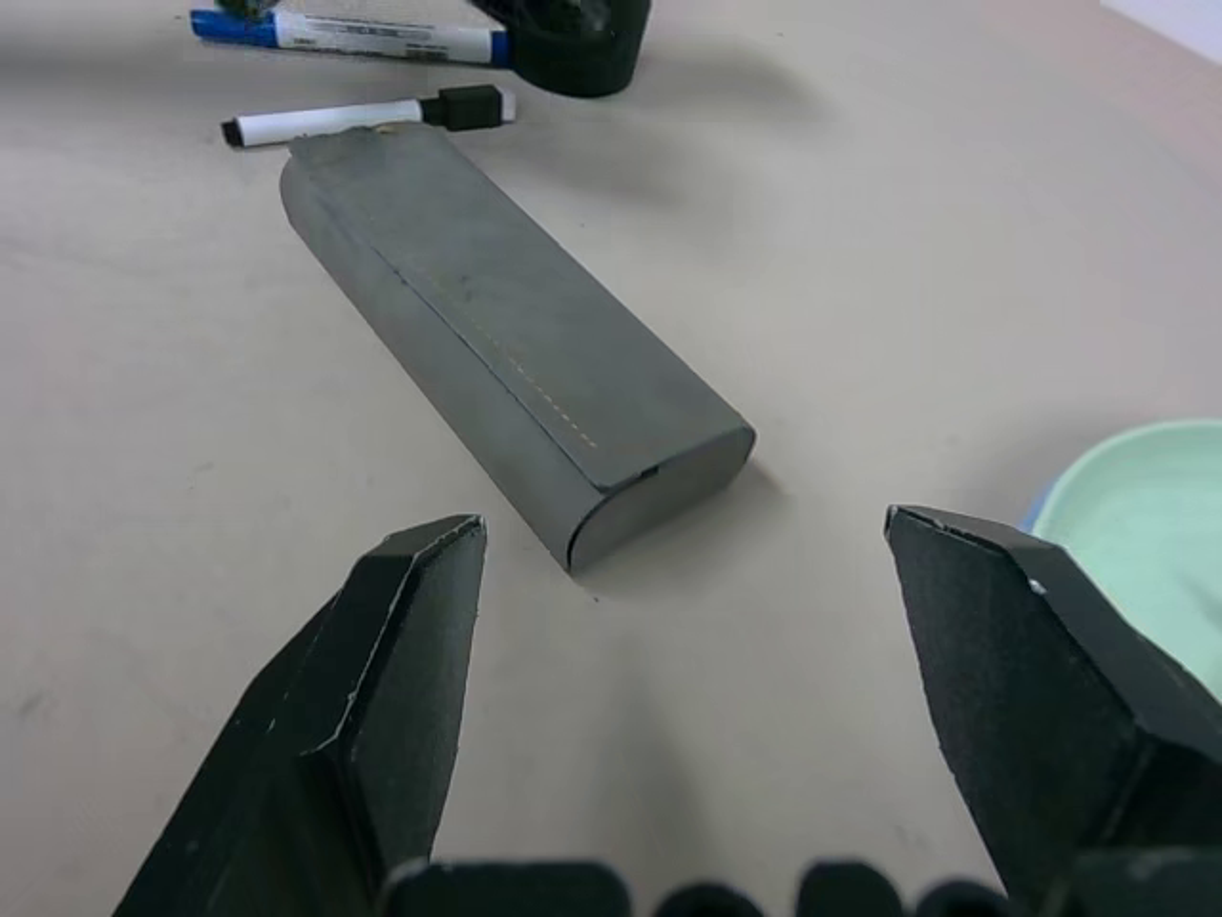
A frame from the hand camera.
(1) which one is more distant the blue marker located at <354, 33> or the grey case located at <506, 316>
Answer in a sentence.
Solution: In this photo, of the blue marker located at <354, 33> and the grey case located at <506, 316>, the more distant one is the blue marker.
(2) Measure the width of the grey case located at <506, 316> from the image. Answer in a sentence.
Solution: Measured across, the grey case located at <506, 316> comes to 51 millimetres.
